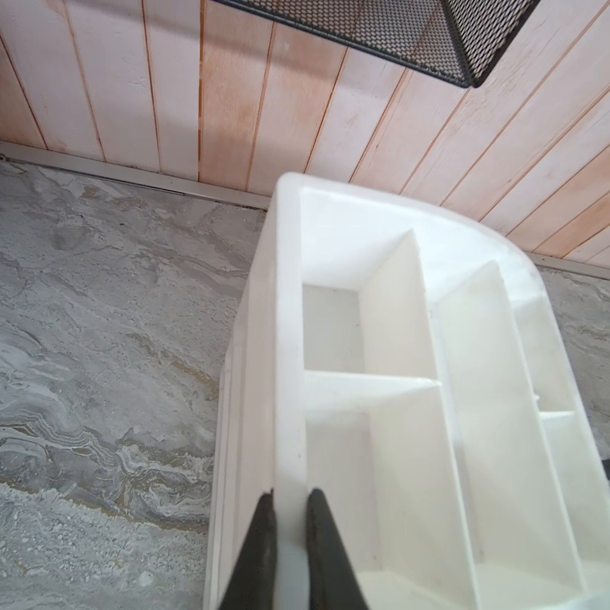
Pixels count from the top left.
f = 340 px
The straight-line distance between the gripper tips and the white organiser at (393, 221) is 125 mm.
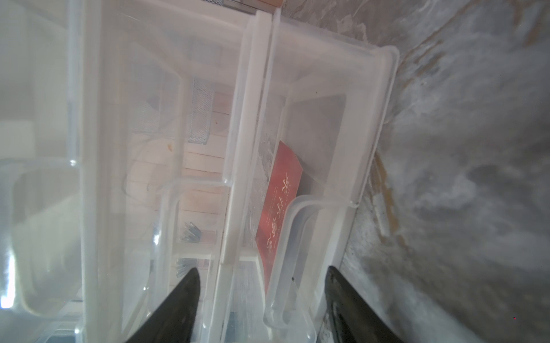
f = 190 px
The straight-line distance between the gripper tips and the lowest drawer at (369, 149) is 85 mm.
